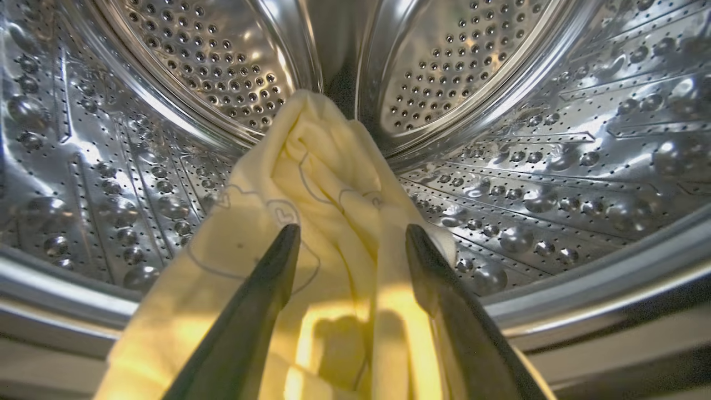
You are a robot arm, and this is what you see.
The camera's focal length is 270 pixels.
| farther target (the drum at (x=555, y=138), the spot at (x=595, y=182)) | the drum at (x=555, y=138) |
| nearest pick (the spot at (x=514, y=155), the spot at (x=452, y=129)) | the spot at (x=514, y=155) |
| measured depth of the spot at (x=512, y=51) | 27.0 cm |
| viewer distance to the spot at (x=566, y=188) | 22.1 cm |
